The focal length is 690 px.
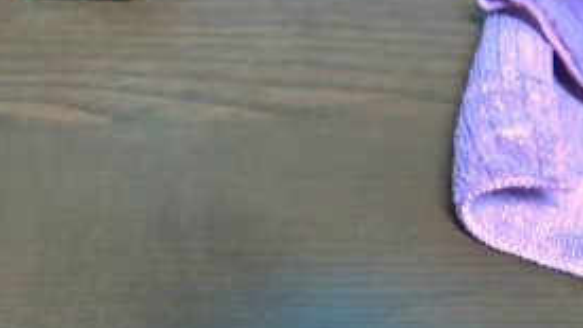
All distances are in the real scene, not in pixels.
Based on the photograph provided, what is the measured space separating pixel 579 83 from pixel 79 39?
23.8 centimetres

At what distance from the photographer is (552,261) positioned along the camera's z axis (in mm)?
267

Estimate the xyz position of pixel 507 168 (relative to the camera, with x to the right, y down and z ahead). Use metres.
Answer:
(0.082, 0.003, 0.277)

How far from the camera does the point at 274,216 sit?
27.5 cm

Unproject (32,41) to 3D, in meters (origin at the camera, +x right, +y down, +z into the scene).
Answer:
(-0.130, -0.062, 0.343)

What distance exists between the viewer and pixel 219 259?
0.258m

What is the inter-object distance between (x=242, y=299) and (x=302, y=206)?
5.1 centimetres

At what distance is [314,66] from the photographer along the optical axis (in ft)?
1.125

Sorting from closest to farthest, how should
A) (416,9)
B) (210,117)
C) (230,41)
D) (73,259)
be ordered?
(73,259), (210,117), (230,41), (416,9)

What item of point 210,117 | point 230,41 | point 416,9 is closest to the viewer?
point 210,117

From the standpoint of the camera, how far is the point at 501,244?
0.272 meters

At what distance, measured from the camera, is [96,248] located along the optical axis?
25.8 cm

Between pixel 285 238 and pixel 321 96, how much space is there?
0.282 feet

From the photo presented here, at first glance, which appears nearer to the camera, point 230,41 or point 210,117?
point 210,117

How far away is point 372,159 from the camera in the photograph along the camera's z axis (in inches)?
11.87

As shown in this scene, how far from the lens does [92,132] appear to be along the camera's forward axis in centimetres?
30.1

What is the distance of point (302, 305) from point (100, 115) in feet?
0.433

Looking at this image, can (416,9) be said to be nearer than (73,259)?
No

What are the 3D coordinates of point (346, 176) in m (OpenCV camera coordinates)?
(0.022, 0.006, 0.293)

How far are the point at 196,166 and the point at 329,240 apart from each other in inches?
2.60

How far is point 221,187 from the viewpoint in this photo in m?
0.285

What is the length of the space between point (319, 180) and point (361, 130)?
3.7cm

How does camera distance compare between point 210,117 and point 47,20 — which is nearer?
point 210,117
